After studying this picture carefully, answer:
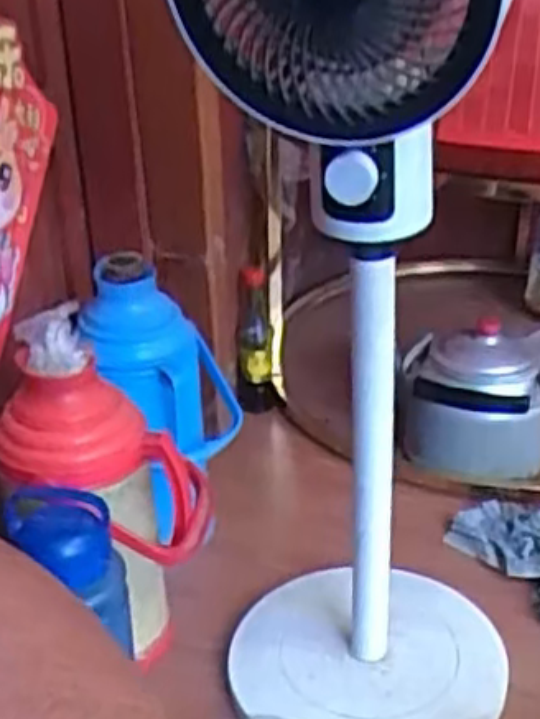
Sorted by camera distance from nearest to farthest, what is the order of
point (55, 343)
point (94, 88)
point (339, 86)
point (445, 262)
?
point (339, 86), point (55, 343), point (94, 88), point (445, 262)

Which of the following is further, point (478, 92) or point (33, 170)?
point (478, 92)

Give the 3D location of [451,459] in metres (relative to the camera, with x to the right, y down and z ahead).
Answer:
(0.251, 0.139, 1.379)

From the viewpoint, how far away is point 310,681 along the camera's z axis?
1041 mm

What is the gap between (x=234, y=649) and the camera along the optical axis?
111.6cm

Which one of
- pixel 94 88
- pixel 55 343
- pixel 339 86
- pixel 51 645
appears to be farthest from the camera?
pixel 94 88

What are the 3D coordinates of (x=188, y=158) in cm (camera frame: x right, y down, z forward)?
(-9.5, -23.6, 123.8)

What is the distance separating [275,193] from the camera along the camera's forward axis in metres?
1.495

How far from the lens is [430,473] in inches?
54.36

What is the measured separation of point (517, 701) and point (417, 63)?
2.282ft

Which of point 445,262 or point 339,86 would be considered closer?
point 339,86

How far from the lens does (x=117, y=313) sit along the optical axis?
1095 millimetres

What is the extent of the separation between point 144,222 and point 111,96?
164mm

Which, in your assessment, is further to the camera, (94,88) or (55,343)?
(94,88)

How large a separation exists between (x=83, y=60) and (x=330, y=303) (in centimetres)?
73.6

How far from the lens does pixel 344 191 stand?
29.87 inches

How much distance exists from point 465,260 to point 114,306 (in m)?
0.963

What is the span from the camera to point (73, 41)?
45.36 inches

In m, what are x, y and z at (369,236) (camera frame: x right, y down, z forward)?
(0.078, -0.095, 0.795)

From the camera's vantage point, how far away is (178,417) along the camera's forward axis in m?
1.155

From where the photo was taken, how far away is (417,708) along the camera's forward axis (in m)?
0.993

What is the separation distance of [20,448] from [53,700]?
697mm

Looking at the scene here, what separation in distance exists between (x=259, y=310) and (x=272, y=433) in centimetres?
18.4
